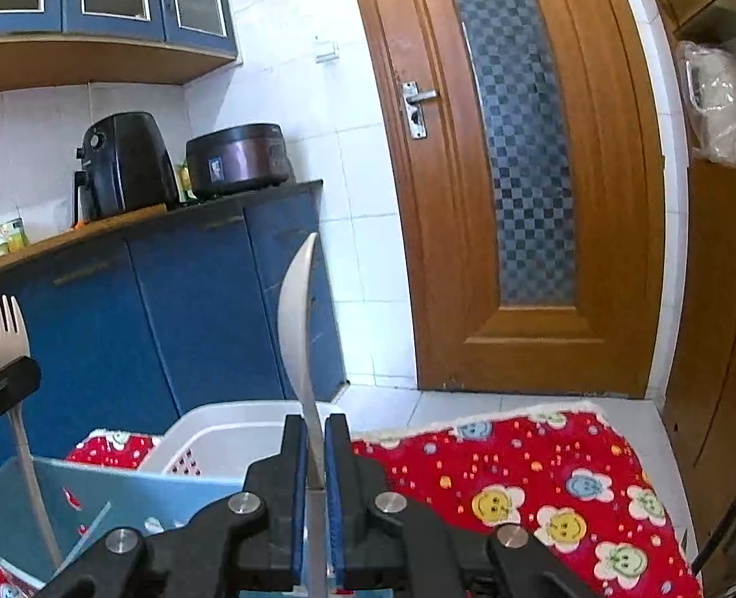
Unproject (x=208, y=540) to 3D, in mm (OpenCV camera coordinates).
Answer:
(-28, 44, 59)

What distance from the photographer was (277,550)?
6.3cm

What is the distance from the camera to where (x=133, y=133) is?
2.634 ft

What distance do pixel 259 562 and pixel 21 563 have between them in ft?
0.59

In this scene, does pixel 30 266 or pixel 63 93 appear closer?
pixel 30 266

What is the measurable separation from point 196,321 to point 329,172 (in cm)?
72.1

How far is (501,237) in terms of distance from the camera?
1.17 metres

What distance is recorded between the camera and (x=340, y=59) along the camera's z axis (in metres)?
1.14

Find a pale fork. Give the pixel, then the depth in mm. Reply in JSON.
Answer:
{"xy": [7, 329], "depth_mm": 136}

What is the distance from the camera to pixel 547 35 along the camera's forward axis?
2.949 feet

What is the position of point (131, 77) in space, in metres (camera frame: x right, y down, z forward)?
(-0.780, -0.797, 1.047)

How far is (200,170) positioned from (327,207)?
45.3 centimetres

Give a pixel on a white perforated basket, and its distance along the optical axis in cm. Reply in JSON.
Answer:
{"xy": [207, 440], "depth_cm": 27.1}

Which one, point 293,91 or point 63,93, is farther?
point 293,91

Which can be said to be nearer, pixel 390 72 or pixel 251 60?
pixel 390 72

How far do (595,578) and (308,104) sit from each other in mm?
1386

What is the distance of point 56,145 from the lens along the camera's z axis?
85.6 centimetres

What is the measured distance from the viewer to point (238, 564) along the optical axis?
58mm

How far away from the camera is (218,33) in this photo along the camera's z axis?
3.631 ft

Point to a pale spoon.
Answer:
(301, 316)

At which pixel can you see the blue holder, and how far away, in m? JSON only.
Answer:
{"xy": [6, 524], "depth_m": 0.110}
